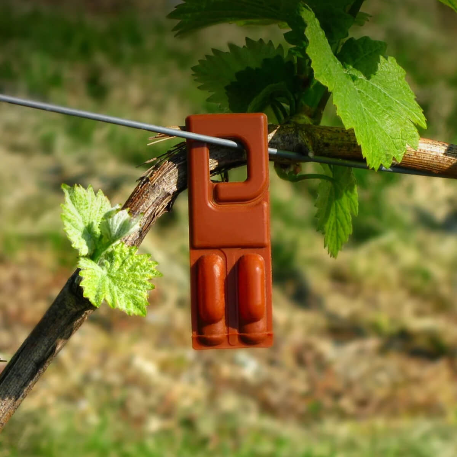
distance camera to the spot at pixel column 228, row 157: 0.374 m
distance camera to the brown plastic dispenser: 0.366 m
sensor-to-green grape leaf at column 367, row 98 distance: 0.378 m
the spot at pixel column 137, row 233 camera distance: 0.361 m
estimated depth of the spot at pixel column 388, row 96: 0.383 m
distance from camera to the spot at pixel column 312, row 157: 0.387 m
